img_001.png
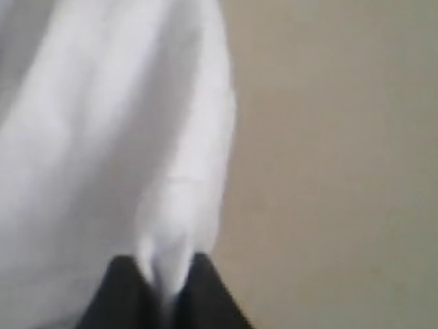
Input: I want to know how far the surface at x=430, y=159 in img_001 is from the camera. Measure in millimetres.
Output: 134 mm
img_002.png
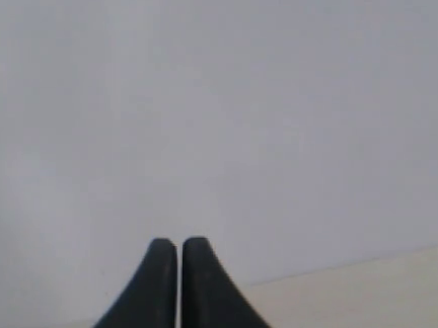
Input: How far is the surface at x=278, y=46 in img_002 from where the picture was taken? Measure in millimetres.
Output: 602 mm
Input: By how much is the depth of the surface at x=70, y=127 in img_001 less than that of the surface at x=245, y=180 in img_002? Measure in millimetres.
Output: 500 mm
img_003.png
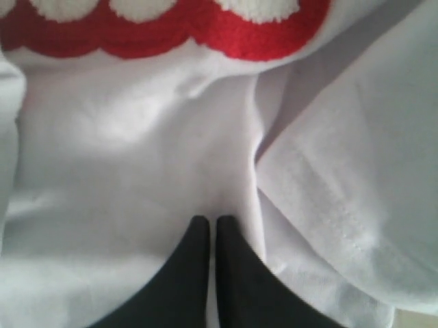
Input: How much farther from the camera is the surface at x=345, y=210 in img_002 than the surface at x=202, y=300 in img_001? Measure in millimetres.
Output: 571 mm
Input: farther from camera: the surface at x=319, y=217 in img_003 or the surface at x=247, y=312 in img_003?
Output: the surface at x=319, y=217 in img_003
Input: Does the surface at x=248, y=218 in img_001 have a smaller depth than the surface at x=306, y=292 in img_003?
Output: no
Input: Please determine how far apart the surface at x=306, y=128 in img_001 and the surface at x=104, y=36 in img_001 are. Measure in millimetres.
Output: 51 mm
